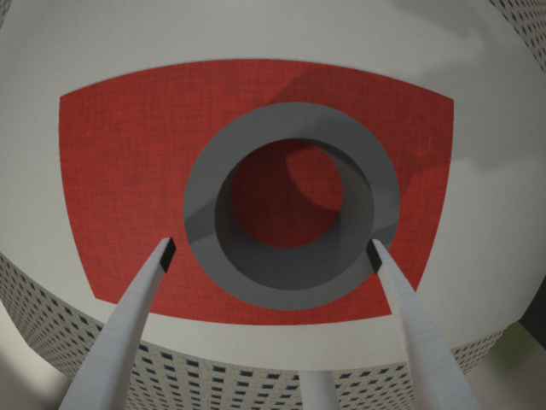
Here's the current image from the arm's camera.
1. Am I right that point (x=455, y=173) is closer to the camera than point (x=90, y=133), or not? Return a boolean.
false
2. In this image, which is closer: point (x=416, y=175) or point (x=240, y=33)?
point (x=240, y=33)
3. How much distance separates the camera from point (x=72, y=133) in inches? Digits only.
4.8
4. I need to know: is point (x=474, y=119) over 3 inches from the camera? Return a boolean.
true
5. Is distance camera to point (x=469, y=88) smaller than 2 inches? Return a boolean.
false
